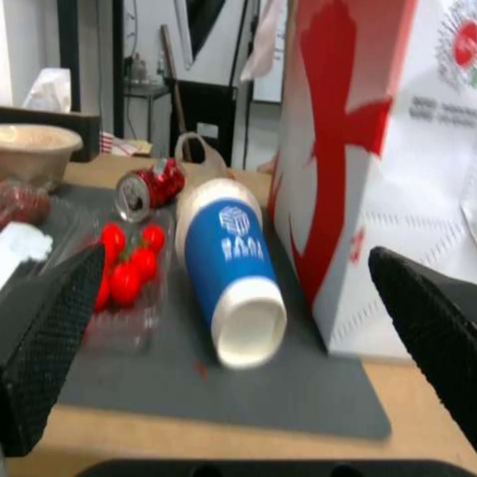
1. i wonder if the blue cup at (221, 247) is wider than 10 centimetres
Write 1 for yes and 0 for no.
0
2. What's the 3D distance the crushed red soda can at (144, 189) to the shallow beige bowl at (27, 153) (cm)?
Around 17.3 centimetres, point to point.
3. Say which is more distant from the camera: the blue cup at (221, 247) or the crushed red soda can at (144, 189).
The crushed red soda can is farther.
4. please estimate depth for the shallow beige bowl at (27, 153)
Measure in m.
Approximately 0.457 metres.
